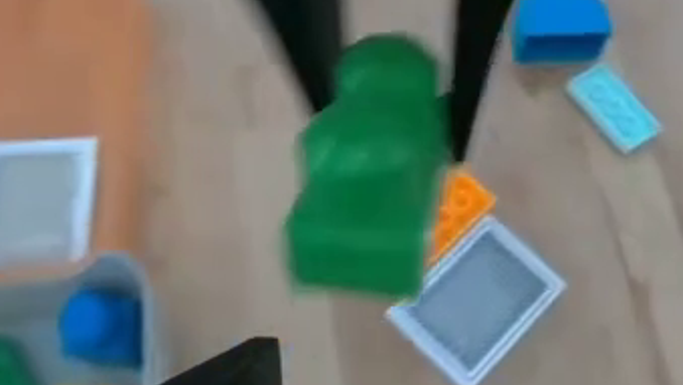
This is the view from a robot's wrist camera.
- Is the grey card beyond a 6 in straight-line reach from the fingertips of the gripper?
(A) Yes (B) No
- A
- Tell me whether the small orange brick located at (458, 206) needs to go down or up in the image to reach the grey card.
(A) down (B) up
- A
